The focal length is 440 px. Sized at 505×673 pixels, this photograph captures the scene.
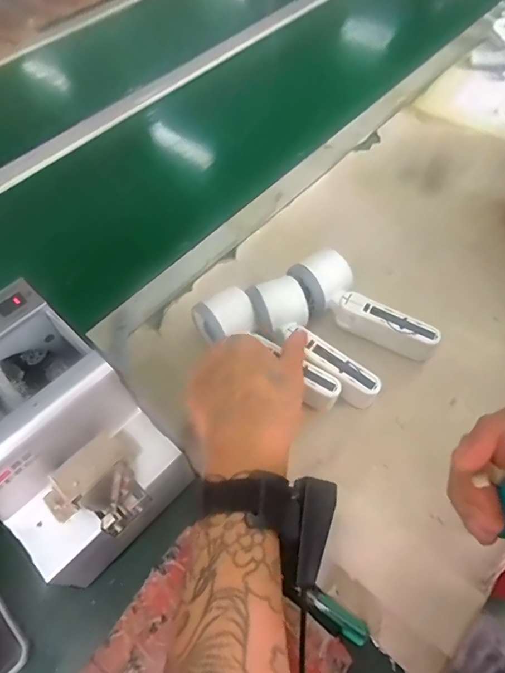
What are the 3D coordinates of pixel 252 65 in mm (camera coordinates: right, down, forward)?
(1, -748, 1220)

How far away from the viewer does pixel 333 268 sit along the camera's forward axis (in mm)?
471

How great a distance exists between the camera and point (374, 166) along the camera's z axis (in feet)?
1.987

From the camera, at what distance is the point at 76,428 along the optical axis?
12.72 inches

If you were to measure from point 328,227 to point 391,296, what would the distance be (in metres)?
0.121

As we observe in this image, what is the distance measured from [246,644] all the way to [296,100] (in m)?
1.331

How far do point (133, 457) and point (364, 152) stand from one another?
20.45 inches

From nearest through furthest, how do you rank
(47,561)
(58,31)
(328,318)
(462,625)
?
(47,561) → (462,625) → (328,318) → (58,31)

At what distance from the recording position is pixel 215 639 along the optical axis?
233 millimetres

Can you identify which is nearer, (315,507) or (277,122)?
(315,507)

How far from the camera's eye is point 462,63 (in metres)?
0.733

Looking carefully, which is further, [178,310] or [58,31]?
[58,31]

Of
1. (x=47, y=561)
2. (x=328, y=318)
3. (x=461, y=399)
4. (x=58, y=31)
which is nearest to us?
(x=47, y=561)

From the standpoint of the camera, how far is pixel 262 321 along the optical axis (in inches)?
17.26

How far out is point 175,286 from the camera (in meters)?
0.514

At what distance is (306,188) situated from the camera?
0.587 meters

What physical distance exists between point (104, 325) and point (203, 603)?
0.313 metres

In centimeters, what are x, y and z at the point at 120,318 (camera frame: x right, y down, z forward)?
(-14.5, -1.9, 48.6)

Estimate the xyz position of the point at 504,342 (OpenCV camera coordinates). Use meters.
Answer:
(0.260, 0.007, 0.455)

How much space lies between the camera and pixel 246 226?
565 millimetres

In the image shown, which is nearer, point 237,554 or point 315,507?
point 237,554

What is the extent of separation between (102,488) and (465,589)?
0.290 meters

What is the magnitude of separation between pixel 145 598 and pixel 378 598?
0.178m
